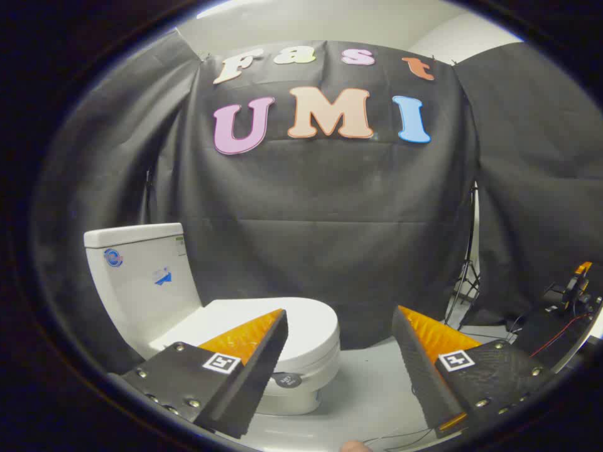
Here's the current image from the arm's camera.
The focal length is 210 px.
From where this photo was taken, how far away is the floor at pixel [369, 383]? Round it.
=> 19 in
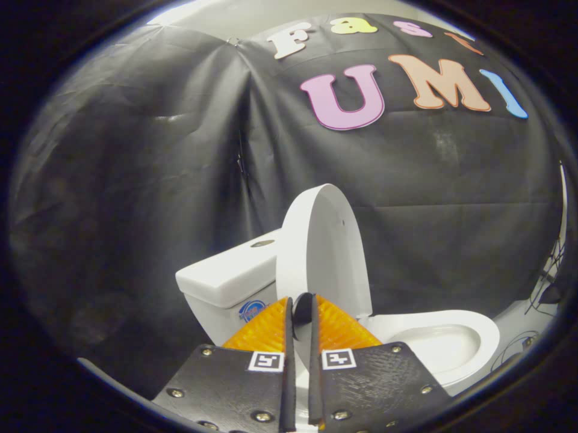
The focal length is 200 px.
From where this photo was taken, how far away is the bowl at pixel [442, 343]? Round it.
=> 11 in
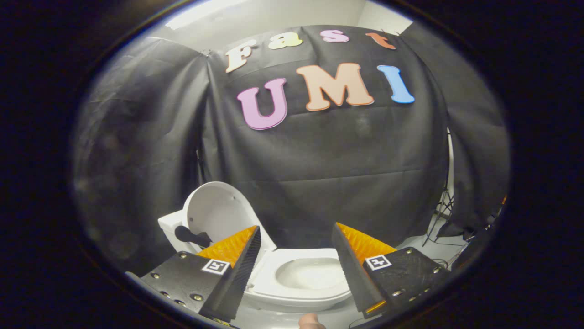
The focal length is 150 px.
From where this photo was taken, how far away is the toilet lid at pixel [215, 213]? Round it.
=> 16 in
